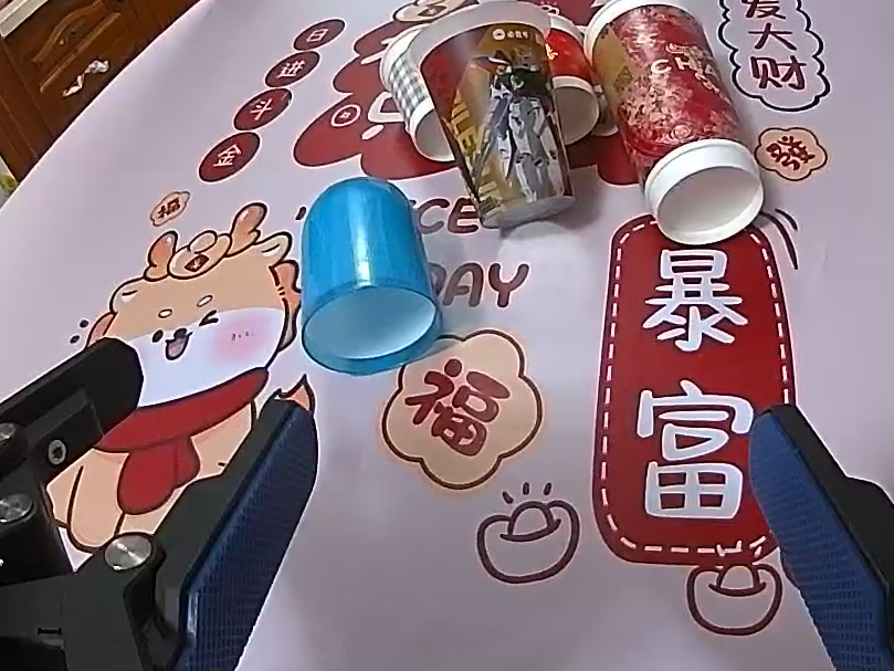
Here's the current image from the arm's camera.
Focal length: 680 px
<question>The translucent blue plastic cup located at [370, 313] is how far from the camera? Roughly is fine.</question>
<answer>336 mm</answer>
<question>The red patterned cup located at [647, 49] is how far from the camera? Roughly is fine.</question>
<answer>403 mm</answer>
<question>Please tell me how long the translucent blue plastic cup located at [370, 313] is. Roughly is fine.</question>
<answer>109 mm</answer>
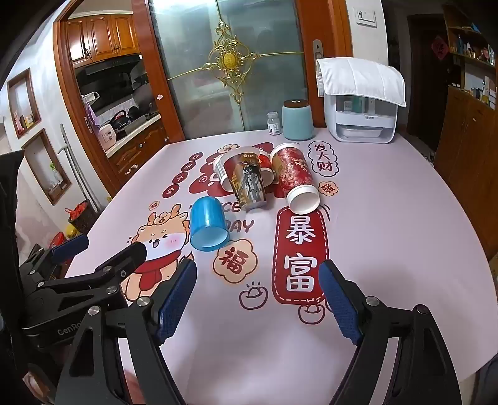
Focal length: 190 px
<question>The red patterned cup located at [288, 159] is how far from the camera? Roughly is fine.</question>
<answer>403 mm</answer>
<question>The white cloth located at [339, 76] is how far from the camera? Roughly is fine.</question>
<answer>421 mm</answer>
